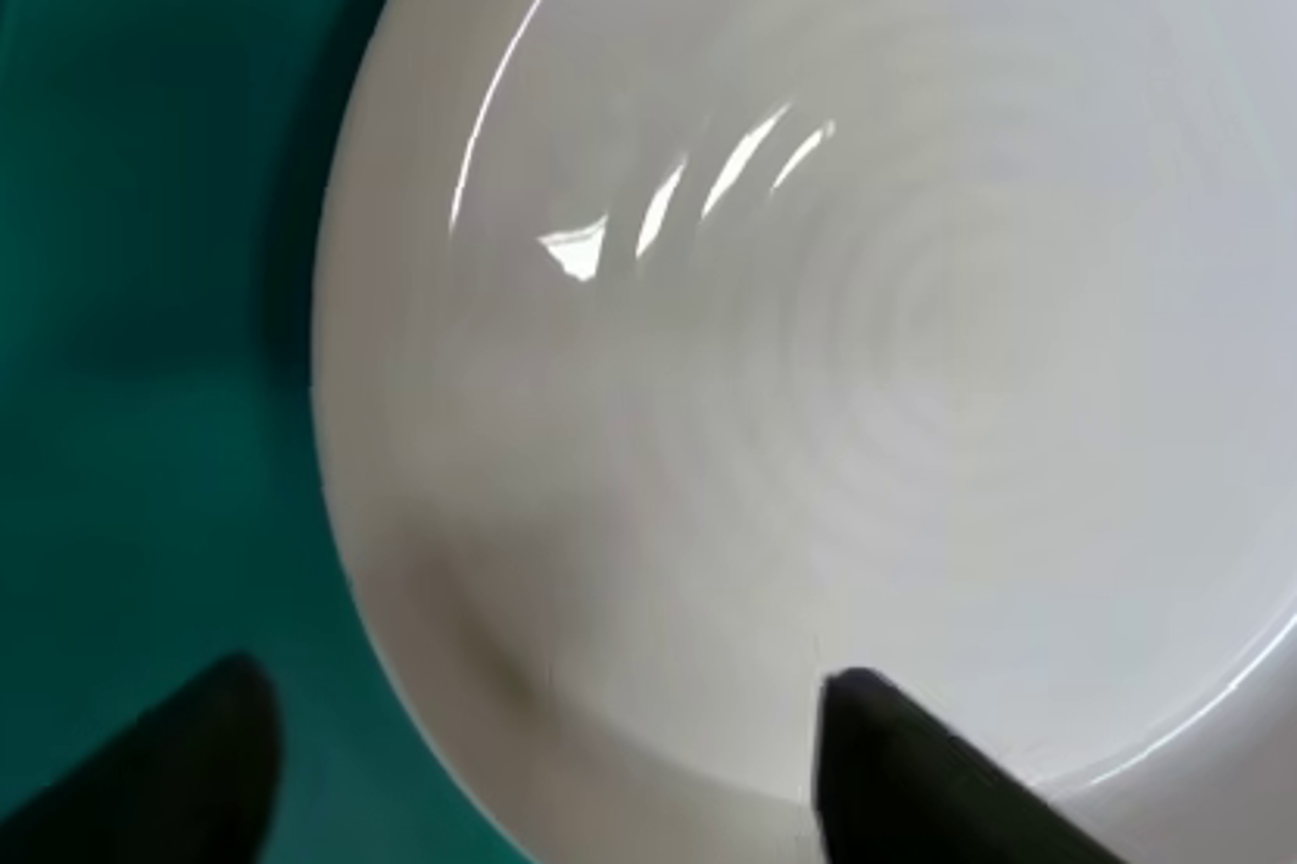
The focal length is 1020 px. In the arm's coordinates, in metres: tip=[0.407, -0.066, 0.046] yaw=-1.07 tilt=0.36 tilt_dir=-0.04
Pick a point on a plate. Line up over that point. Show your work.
Plate: pixel (921, 257)
Spot straight below the gripper: (487, 569)
Error right in the image ≈ 0.061 m
Error up in the image ≈ 0.041 m
Image right, in the arm's axes = (cos(yaw), sin(yaw)) = (cos(-1.07), sin(-1.07)) = (0.480, -0.877)
Image up, in the arm's axes = (-sin(yaw), cos(yaw)) = (0.877, 0.480)
Move = error right × image right + error up × image up = 0.061 × (0.480, -0.877) + 0.041 × (0.877, 0.480) = (0.065, -0.034) m
New position = tip + move = (0.407, -0.066) + (0.065, -0.034) = (0.472, -0.100) m
Length of the move = √(0.065² + (-0.034)²) = 0.073 m
Lined up already (within 0.02 m)? 0.073 ≥ 0.02, so no
